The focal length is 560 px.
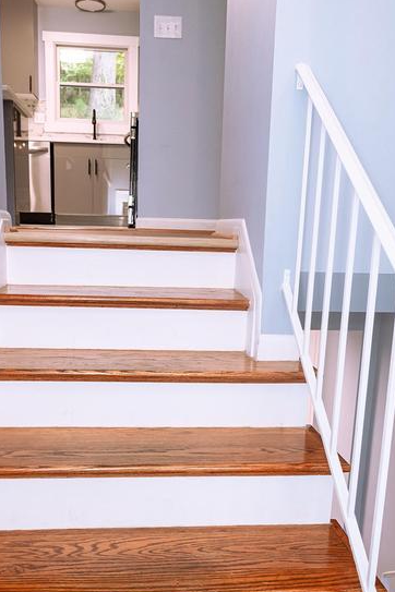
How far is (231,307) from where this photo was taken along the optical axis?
207cm

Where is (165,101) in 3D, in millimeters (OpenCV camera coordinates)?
(-220, -1303, 3818)

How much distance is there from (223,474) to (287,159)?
105cm

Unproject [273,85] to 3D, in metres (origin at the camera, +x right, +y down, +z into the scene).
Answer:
(0.25, -0.69, 1.89)

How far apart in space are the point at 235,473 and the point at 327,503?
303 mm

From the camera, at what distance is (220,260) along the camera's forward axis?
2346mm

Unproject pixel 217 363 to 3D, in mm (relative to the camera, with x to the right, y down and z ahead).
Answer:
(68, 232, 1893)

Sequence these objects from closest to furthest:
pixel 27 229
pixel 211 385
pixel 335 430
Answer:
pixel 335 430
pixel 211 385
pixel 27 229

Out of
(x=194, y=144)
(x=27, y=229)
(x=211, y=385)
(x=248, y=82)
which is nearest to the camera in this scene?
(x=211, y=385)

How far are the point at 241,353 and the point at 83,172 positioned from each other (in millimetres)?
4651

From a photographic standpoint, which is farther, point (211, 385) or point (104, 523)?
point (211, 385)

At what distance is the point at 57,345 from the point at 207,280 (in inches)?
27.8

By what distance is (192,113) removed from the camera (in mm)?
3842

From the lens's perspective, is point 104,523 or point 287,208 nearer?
point 104,523

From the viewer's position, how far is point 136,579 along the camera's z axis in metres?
1.28

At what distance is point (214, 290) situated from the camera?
7.53 ft

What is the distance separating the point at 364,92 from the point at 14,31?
5.18 m

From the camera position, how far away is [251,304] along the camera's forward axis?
2036 mm

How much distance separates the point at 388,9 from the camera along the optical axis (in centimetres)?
192

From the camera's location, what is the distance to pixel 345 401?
408cm

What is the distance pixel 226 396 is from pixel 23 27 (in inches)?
220

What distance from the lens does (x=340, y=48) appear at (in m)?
1.91

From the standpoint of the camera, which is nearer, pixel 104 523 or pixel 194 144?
pixel 104 523
